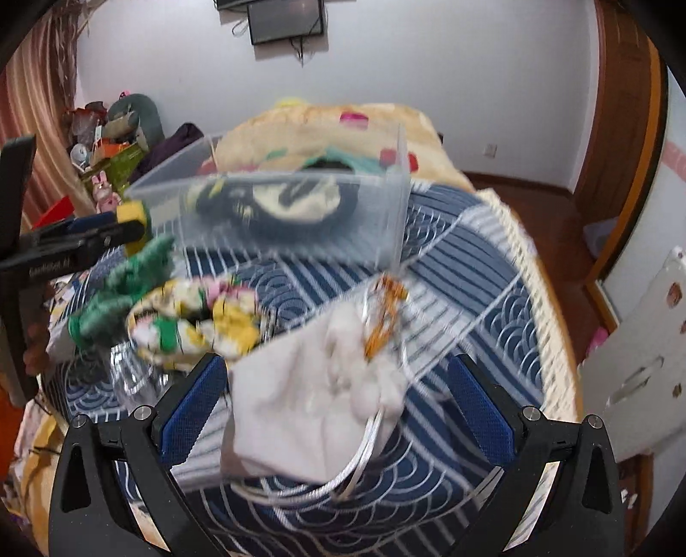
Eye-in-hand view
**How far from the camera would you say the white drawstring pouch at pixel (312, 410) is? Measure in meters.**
0.109 meters

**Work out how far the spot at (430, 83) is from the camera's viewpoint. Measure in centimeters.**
110.1 centimeters

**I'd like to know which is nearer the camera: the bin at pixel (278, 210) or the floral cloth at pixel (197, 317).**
the floral cloth

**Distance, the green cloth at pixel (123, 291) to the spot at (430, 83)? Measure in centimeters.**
164.0 centimeters

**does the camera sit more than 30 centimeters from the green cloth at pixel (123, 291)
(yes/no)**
no

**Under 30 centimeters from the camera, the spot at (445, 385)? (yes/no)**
yes

